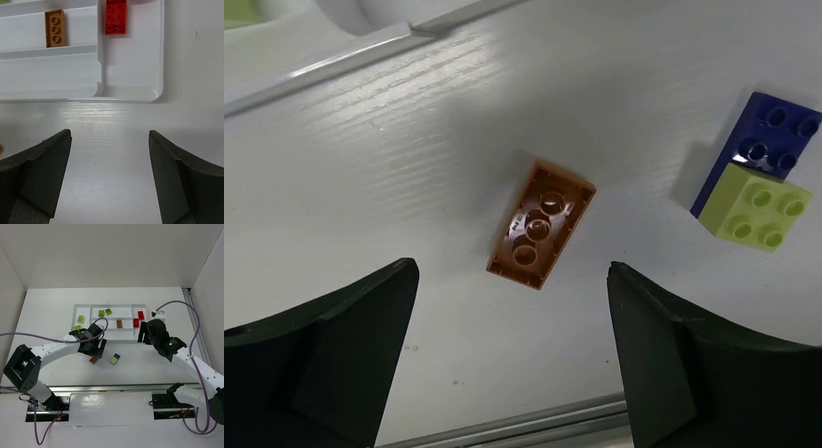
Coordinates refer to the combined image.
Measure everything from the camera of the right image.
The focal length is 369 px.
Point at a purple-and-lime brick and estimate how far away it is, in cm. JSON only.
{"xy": [756, 173], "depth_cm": 16.4}
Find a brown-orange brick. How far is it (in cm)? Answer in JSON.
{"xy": [542, 225], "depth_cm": 18.7}
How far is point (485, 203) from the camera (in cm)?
19.0
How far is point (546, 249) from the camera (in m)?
0.192
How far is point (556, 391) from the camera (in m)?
0.251
